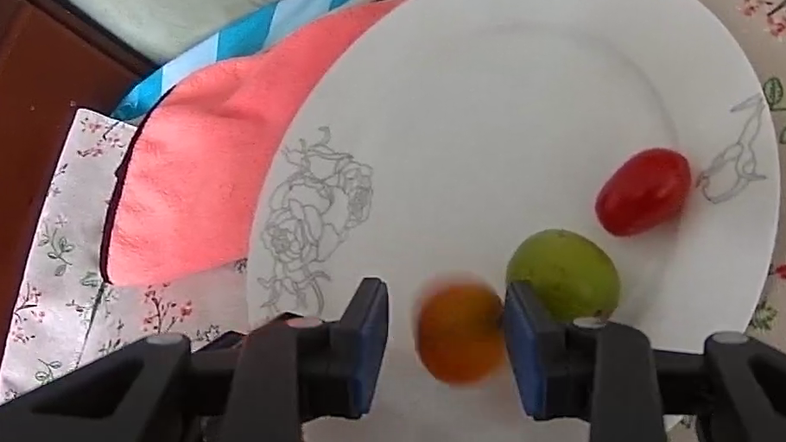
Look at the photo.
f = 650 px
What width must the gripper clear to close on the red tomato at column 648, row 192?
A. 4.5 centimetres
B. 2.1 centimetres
B. 2.1 centimetres
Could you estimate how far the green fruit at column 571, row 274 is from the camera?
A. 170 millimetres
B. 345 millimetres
A. 170 millimetres
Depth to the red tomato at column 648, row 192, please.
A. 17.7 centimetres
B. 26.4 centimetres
A. 17.7 centimetres
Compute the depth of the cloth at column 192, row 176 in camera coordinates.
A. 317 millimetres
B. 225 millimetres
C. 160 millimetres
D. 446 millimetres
A. 317 millimetres
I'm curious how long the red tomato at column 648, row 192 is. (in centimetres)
3.1 centimetres
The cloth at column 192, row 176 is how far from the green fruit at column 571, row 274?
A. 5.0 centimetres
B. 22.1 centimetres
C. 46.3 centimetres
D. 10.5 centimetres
B. 22.1 centimetres
